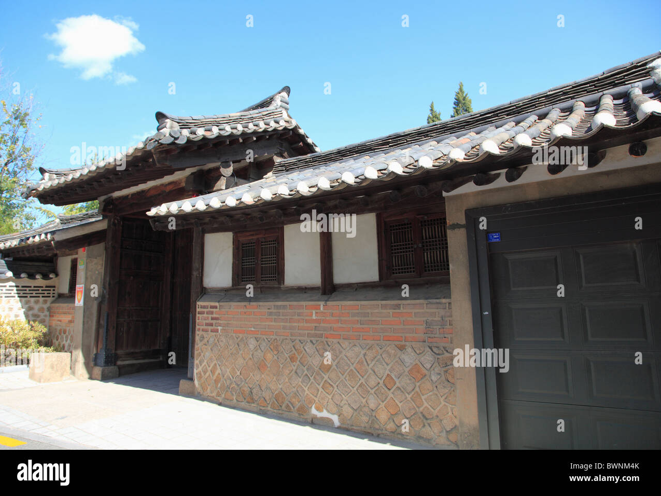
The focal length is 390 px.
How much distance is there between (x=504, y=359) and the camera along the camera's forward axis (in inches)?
149

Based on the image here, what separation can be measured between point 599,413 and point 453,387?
4.00 ft

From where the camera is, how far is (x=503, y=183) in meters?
3.91

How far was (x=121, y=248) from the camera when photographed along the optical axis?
28.0 feet

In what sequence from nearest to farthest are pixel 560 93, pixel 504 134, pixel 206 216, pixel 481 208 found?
pixel 504 134 → pixel 481 208 → pixel 560 93 → pixel 206 216

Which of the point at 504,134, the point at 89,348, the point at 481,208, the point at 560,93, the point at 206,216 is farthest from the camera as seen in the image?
the point at 89,348

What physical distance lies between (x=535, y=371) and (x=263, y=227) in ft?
13.4

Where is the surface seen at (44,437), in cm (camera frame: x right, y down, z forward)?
(-343, 227, 467)

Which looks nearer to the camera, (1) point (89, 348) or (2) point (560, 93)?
(2) point (560, 93)

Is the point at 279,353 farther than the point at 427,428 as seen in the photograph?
Yes

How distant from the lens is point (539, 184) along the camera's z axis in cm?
373

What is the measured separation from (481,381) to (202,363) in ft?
14.4

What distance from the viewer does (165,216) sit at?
601cm

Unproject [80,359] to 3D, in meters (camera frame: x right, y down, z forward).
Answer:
(-5.41, 2.42, 8.43)

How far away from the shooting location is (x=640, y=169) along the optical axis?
10.8ft

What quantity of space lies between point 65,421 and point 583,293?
646 cm

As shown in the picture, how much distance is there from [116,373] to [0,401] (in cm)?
204

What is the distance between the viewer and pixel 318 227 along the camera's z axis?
5.35 metres

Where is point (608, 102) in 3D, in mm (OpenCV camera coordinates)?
(2311, -1205, 3270)

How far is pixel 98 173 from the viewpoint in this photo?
683 centimetres

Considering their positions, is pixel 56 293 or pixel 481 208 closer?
pixel 481 208

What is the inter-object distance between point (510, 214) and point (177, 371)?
313 inches
